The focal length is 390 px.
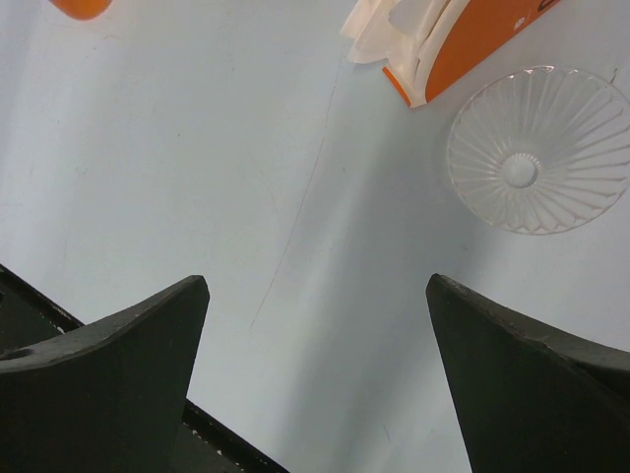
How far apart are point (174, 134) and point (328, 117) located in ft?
0.550

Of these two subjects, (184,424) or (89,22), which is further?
(89,22)

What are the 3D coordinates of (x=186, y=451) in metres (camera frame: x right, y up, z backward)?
(-0.131, -0.209, -0.375)

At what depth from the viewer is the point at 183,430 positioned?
0.378m

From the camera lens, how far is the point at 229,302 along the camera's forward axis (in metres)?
0.368

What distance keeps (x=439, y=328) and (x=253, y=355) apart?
256 millimetres

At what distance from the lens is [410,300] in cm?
31.0

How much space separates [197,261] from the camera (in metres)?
0.382

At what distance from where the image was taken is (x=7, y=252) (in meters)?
0.480

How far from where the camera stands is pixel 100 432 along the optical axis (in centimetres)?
7.8

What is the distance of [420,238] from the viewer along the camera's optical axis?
310 millimetres

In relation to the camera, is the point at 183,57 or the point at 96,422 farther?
the point at 183,57

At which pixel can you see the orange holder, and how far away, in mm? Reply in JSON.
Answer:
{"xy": [472, 40], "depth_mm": 259}

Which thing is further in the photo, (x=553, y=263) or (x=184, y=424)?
(x=184, y=424)

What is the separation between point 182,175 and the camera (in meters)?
0.391

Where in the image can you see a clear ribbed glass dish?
[536, 148]

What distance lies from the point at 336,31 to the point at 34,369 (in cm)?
35.2

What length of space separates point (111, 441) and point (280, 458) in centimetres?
30.5

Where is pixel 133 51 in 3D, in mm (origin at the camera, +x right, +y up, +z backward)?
(-206, 207, -421)
